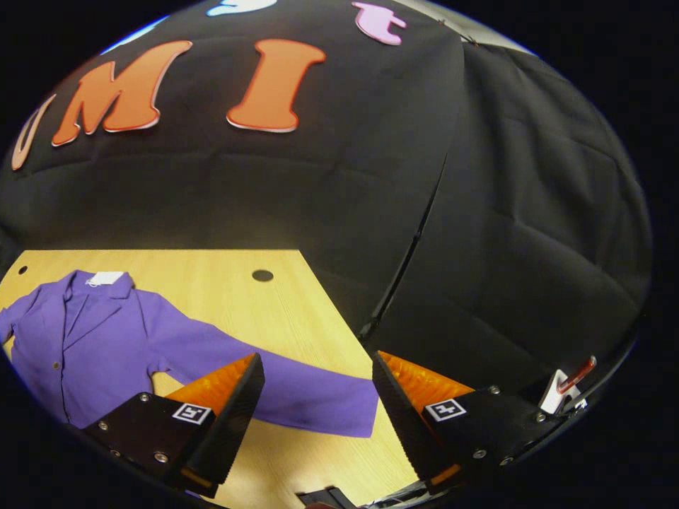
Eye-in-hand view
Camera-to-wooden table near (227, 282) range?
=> I'd estimate 47.6 centimeters.
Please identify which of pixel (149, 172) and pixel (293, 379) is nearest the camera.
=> Pixel (293, 379), I think.
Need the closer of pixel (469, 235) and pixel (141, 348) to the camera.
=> Pixel (141, 348).
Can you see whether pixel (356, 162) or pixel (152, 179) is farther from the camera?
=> It's pixel (356, 162).
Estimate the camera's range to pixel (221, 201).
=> About 49.9 centimeters from the camera.
